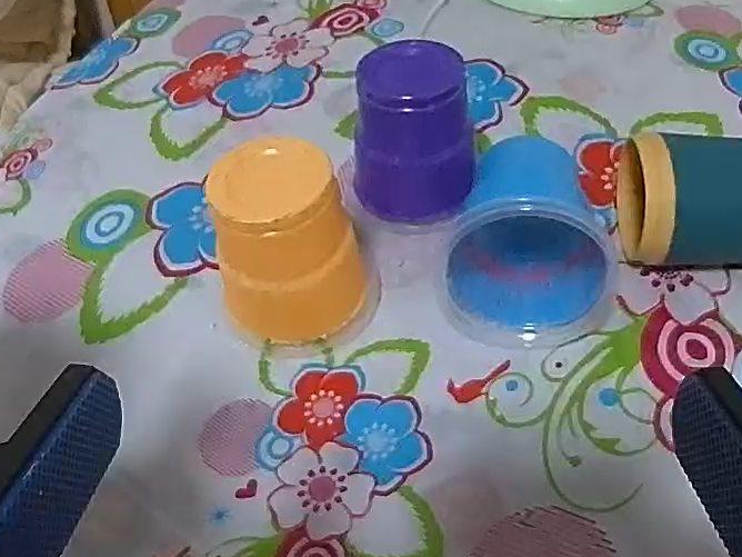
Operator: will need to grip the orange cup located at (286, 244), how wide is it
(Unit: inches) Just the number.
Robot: 2.3
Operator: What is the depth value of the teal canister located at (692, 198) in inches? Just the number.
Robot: 11.3
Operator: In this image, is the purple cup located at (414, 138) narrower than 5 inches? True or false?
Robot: True.
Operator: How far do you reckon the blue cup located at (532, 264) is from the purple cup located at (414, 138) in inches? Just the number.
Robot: 3.2
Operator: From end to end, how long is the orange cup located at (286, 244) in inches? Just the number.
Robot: 3.5
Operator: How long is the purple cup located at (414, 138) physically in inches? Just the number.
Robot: 3.7
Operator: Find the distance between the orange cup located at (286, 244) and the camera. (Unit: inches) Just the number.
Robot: 10.3
